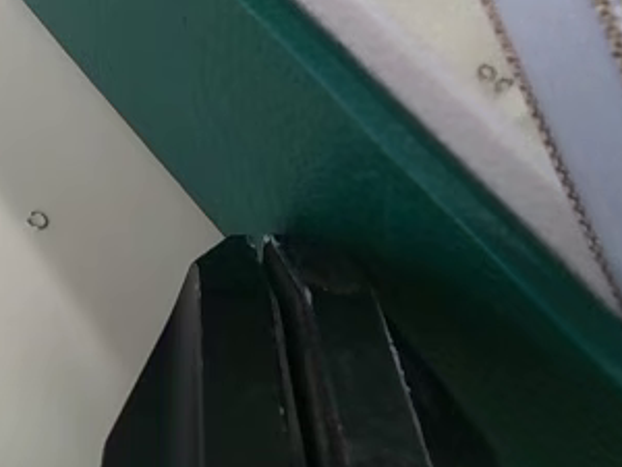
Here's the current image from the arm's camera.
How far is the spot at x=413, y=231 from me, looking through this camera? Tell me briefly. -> Roughly 7.5 centimetres from the viewpoint.
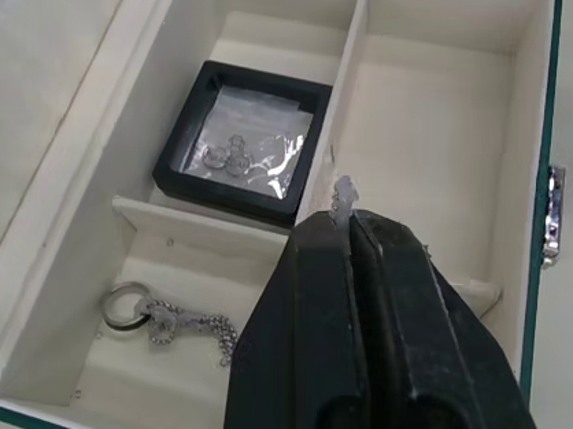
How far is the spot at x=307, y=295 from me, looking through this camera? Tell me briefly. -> Roughly 7.0 centimetres from the viewpoint.
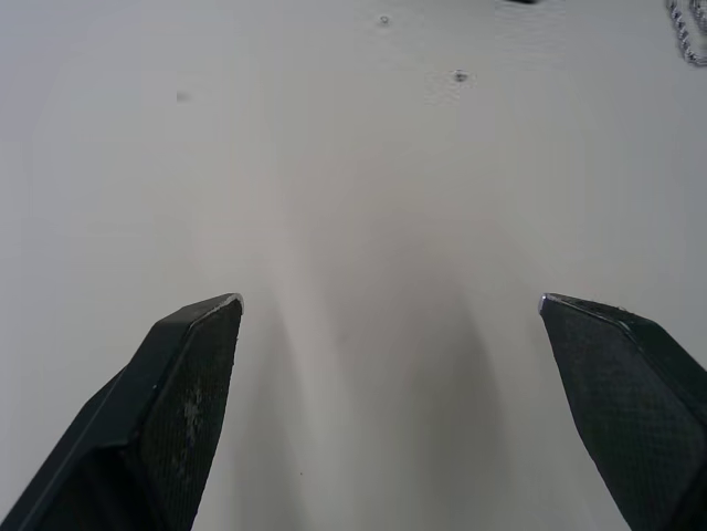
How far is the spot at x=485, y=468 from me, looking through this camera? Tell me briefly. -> Roughly 10.9 centimetres from the viewpoint.
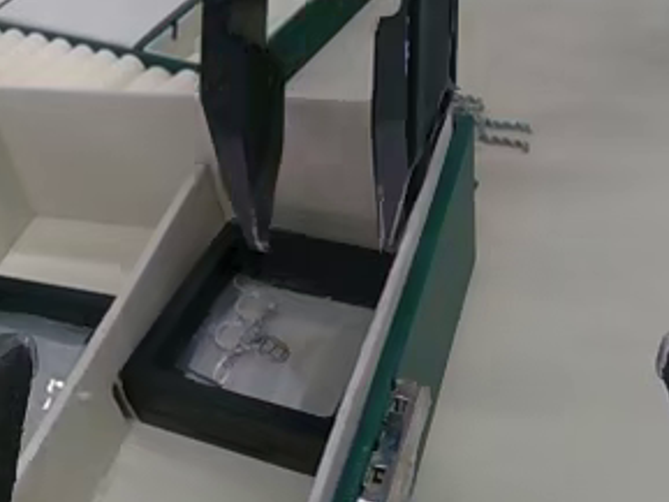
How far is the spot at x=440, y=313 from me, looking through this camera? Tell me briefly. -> Roughly 24.1 centimetres from the viewpoint.
